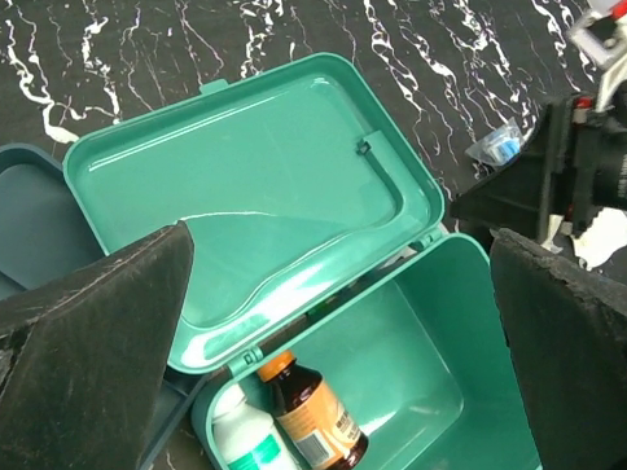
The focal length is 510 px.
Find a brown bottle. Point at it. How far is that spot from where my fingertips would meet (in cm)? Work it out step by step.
Where the fingertips would meet: at (338, 241), depth ≈ 14.9 cm
Brown bottle: at (323, 431), depth ≈ 35.0 cm
Ahead = object depth - fingertip depth = 35.0 - 14.9 = 20.1 cm
Right of the fingertips ≈ -1.3 cm
Down from the fingertips ≈ 15.8 cm
Straight-line distance = sqrt(ahead^2 + right^2 + down^2) = sqrt(20.1^2 + (-1.3)^2 + 15.8^2) = 25.6 cm
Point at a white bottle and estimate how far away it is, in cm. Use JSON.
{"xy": [248, 439], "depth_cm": 33.2}
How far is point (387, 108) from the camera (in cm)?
53.0
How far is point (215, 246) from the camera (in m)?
0.319
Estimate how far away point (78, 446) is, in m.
0.088
